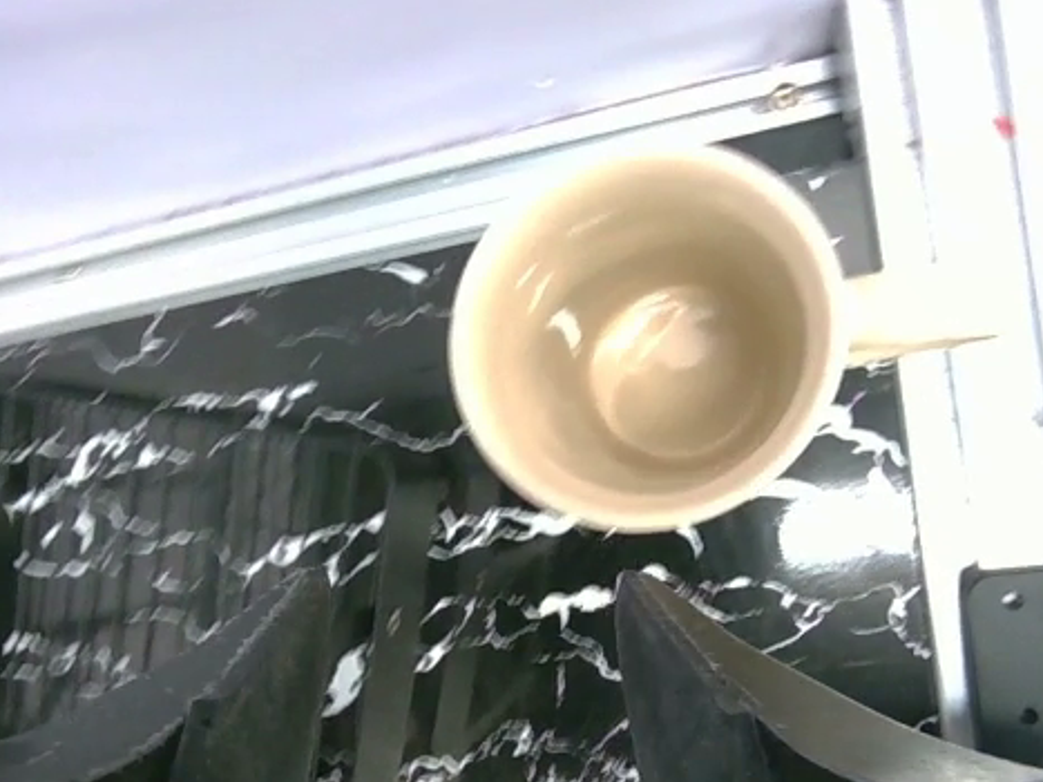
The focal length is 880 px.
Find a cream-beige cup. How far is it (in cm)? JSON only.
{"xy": [659, 327], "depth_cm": 33.4}
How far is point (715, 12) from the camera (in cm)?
33.0
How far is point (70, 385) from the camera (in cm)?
42.3
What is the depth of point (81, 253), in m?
0.48
